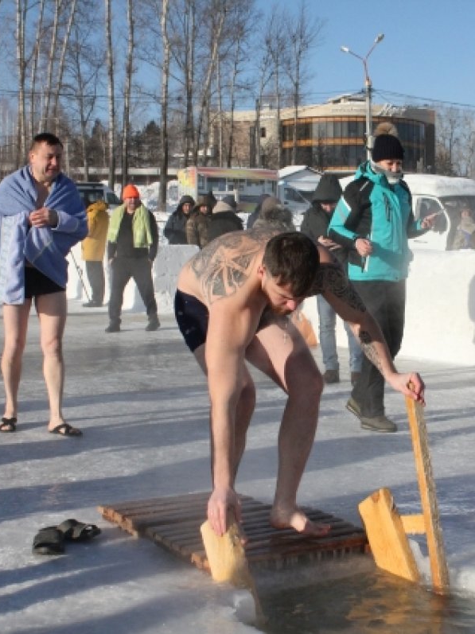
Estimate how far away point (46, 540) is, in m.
4.133
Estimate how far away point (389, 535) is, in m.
4.012
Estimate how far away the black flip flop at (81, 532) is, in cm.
430.5
